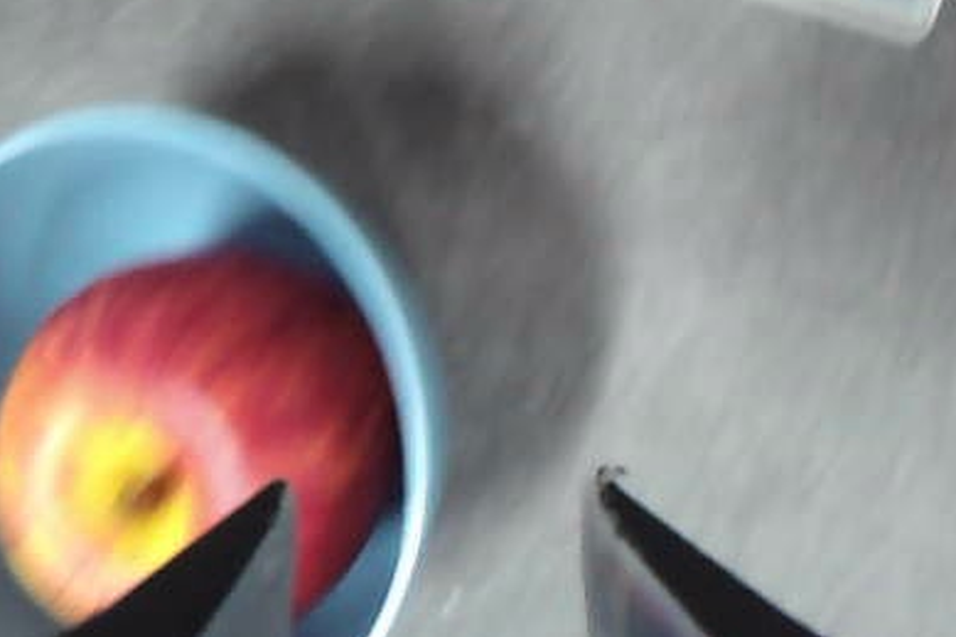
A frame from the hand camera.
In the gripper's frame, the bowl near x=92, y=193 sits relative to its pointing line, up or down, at 0.007 m up.
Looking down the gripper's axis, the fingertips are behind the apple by 0.057 m.
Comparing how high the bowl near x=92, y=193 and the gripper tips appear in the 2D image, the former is higher.
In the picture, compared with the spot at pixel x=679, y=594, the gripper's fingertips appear higher.
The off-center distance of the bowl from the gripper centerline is 0.076 m to the left.
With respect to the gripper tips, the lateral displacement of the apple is 0.041 m to the left.
